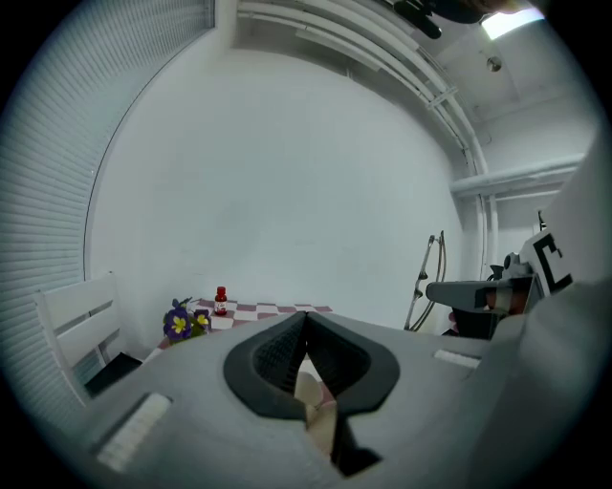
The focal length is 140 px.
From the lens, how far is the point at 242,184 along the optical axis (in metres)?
0.613

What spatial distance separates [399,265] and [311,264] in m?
0.664

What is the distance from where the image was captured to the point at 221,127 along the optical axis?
565mm

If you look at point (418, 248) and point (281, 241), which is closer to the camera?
point (281, 241)

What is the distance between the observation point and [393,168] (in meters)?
0.895

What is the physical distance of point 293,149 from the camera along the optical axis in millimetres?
679

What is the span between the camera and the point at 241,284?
61.8 centimetres

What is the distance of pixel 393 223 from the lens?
886 millimetres

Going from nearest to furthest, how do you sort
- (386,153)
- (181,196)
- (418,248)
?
(181,196)
(386,153)
(418,248)

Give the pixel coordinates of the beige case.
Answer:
(312, 392)

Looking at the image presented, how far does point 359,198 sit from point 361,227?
6.91 inches

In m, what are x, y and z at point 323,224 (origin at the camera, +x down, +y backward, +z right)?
(-0.094, -0.731, 0.096)

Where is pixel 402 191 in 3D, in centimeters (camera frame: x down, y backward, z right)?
(-38.3, -91.8, 71.8)

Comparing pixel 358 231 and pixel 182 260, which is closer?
pixel 182 260

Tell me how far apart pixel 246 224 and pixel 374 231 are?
0.720 meters

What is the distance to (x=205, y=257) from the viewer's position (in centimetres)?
57.1

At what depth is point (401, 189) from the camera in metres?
0.916

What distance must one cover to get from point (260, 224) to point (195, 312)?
47.7 cm
